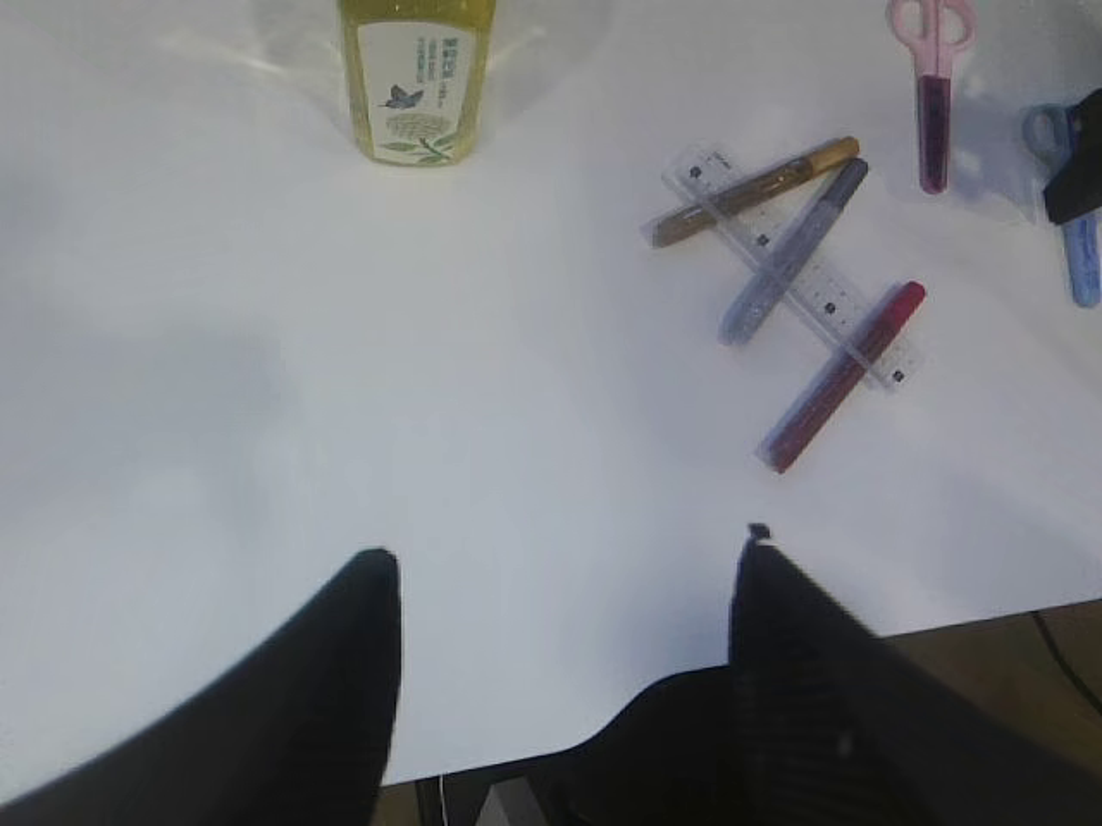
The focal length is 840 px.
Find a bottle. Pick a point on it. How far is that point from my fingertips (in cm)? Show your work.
Where the fingertips would meet: pixel (567, 607), depth ≈ 12.0 cm
Bottle: pixel (415, 52), depth ≈ 31.9 cm
Ahead = object depth − fingertip depth = 31.9 − 12.0 = 19.9 cm
Right of the fingertips ≈ -5.3 cm
Down from the fingertips ≈ -15.6 cm
Total distance = √(ahead² + right² + down²) = √(19.9² + (-5.3)² + (-15.6)²) = 25.8 cm
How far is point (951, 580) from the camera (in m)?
0.442
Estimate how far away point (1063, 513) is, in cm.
46.0
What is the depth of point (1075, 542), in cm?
45.8
